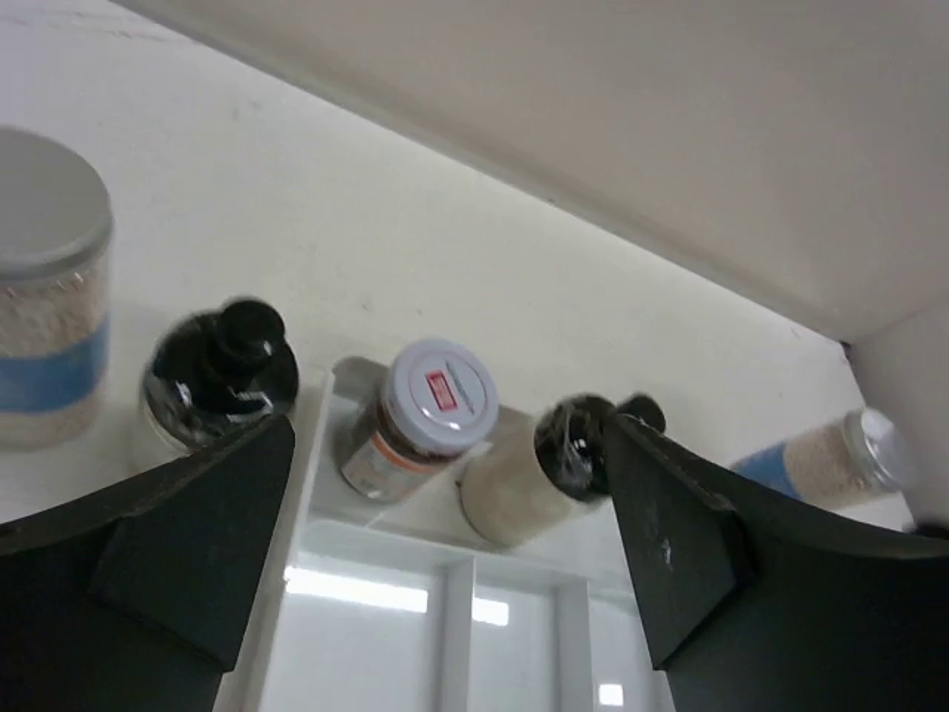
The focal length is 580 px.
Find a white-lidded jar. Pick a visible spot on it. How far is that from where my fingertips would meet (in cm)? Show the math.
Where the fingertips would meet: at (445, 428), depth ≈ 14.9 cm
White-lidded jar: at (433, 408), depth ≈ 28.6 cm
Ahead = object depth - fingertip depth = 28.6 - 14.9 = 13.7 cm
Right of the fingertips ≈ -1.0 cm
Down from the fingertips ≈ 0.5 cm
Straight-line distance = √(ahead² + right² + down²) = √(13.7² + (-1.0)² + 0.5²) = 13.7 cm
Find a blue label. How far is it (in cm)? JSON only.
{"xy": [40, 384], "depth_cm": 23.3}
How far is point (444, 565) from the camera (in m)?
0.341
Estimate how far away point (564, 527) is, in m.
0.410
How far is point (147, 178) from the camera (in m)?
0.388
